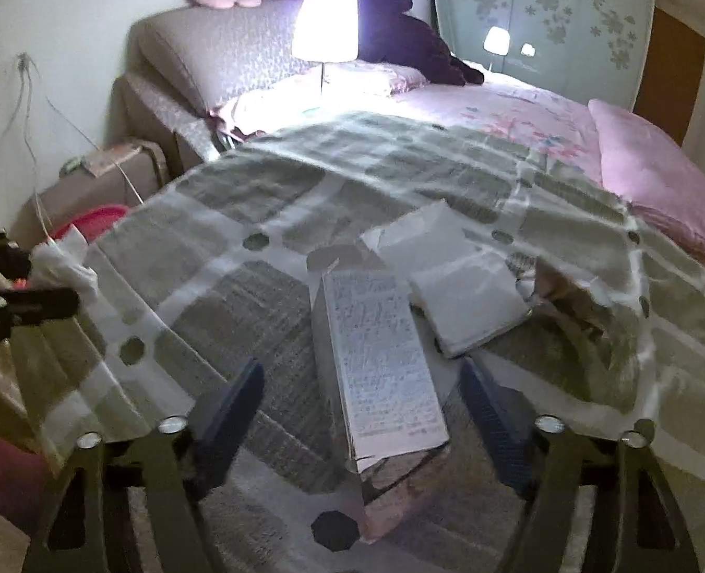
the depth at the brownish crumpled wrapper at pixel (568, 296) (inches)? Looks like 5.0 in.
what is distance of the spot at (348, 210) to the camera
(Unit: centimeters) 21.4 cm or so.
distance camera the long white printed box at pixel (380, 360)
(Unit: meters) Its depth is about 0.106 m.
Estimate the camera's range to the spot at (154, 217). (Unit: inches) About 8.2 in from the camera.
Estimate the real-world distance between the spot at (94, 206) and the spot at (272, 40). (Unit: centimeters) It comes to 84.9 cm.
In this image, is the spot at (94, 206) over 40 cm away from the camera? yes
